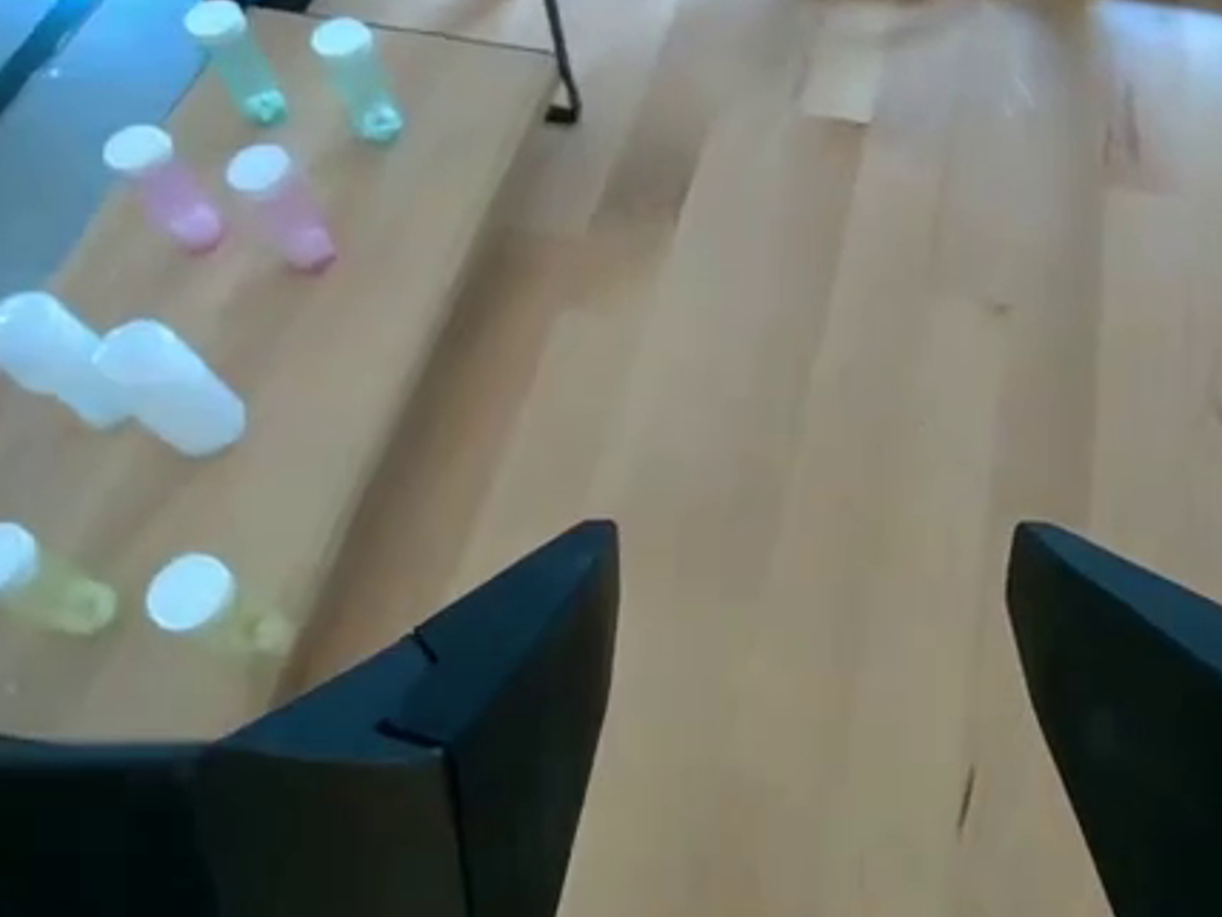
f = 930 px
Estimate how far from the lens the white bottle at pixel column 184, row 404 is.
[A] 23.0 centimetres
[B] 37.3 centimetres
[B] 37.3 centimetres
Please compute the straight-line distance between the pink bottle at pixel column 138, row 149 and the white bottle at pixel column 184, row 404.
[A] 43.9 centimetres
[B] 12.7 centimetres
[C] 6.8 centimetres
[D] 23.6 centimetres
[B] 12.7 centimetres
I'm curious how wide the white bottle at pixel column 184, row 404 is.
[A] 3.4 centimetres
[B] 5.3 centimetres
[A] 3.4 centimetres
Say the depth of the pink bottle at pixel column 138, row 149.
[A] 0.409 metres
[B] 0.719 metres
[A] 0.409 metres
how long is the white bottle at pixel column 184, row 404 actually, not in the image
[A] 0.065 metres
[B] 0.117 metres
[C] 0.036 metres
[A] 0.065 metres
